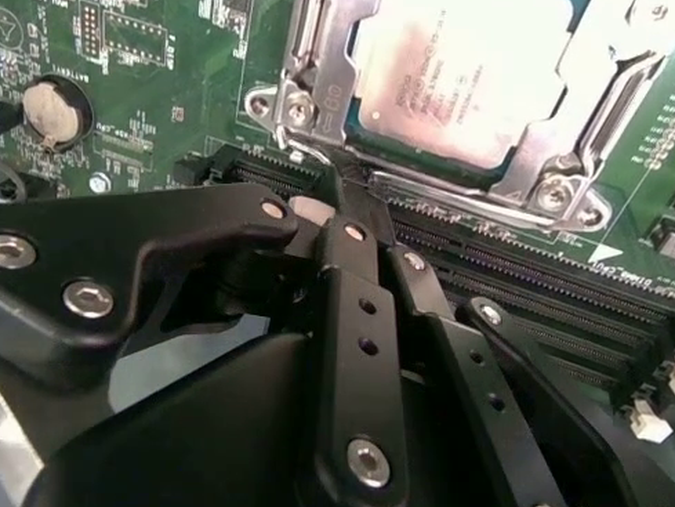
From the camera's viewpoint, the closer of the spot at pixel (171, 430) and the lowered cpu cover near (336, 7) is the spot at pixel (171, 430).
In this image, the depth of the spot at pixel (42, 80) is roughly 160 millimeters.
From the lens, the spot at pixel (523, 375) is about 107 millimeters away.
